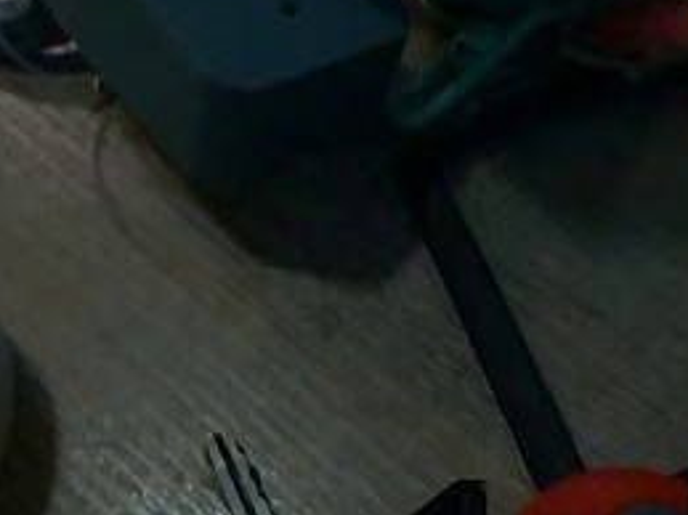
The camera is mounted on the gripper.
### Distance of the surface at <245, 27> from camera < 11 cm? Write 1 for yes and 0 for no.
0

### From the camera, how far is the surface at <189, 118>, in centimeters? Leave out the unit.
20.2

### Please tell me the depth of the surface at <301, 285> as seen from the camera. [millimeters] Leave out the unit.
210

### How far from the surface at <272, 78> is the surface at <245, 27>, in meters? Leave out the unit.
0.012

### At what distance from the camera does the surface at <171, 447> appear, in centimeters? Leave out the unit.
19.4

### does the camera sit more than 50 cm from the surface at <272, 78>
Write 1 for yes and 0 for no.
0

